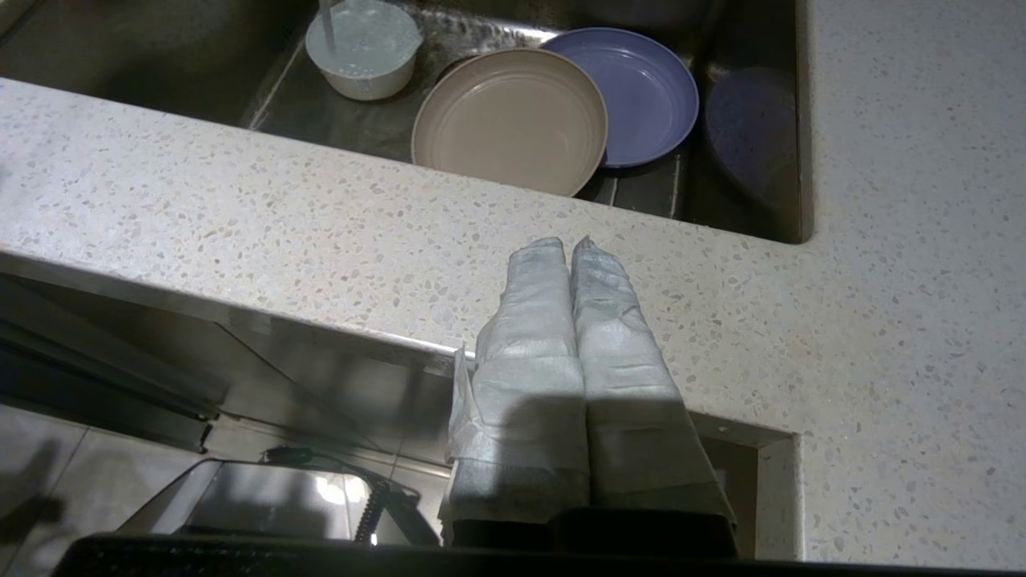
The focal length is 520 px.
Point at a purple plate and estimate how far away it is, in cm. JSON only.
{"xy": [639, 73], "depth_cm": 56.4}
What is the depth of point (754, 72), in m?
0.38
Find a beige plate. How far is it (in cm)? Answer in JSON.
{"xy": [510, 129], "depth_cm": 50.9}
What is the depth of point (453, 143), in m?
0.51
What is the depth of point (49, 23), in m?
0.34
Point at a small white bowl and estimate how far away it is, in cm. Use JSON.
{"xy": [369, 69], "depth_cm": 53.4}
